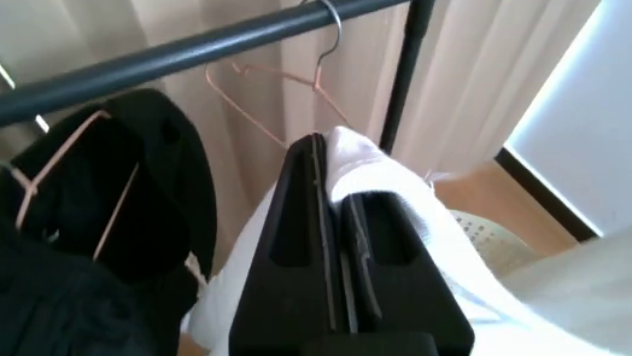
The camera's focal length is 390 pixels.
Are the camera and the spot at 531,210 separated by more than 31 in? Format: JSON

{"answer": true}

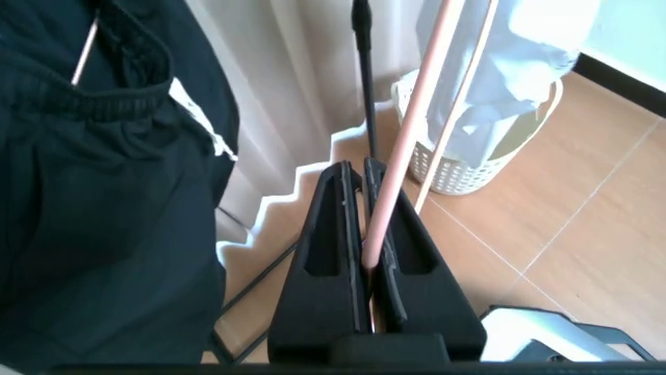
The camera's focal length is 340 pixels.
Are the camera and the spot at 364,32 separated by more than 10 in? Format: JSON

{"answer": true}

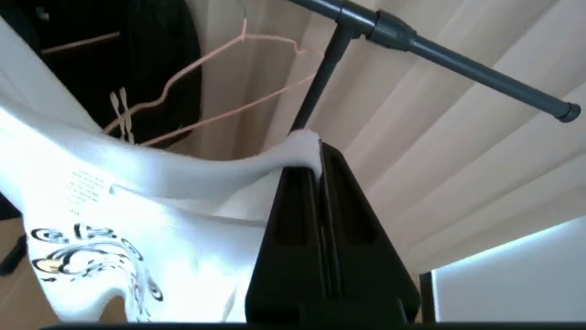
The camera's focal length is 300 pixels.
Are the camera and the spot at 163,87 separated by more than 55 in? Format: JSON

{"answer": false}

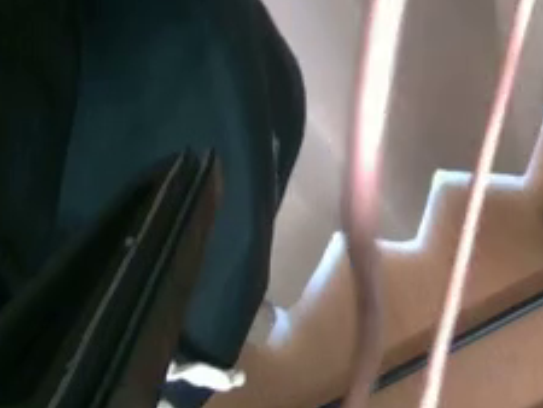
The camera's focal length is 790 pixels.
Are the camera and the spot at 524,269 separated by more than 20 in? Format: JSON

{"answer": true}

